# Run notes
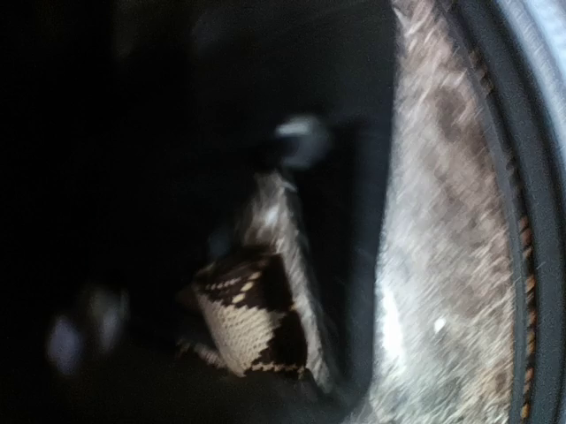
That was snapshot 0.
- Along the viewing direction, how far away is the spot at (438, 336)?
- ~0.101 meters.
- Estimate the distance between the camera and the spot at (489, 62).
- ~0.108 meters.
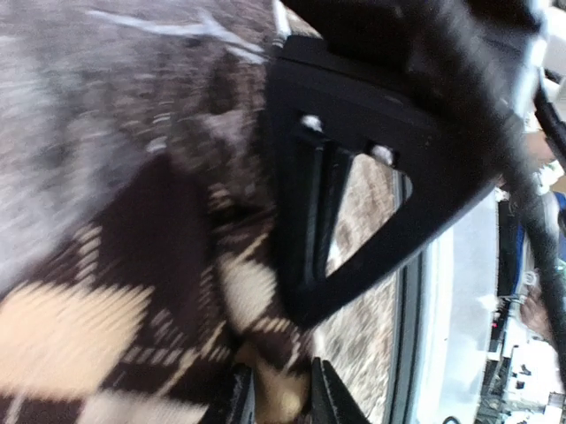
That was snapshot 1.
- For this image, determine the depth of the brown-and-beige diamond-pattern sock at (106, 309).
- ~0.072 meters.
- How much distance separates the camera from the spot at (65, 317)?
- ~0.064 meters.
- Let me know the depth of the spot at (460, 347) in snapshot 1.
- ~0.302 meters.
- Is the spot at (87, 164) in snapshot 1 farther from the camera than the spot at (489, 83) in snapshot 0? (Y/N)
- N.
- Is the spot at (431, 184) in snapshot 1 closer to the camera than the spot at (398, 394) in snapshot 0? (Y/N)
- Y.
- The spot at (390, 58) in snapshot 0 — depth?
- ~0.110 meters.
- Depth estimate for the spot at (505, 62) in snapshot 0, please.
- ~0.108 meters.
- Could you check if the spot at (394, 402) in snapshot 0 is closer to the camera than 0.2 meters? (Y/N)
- Y.
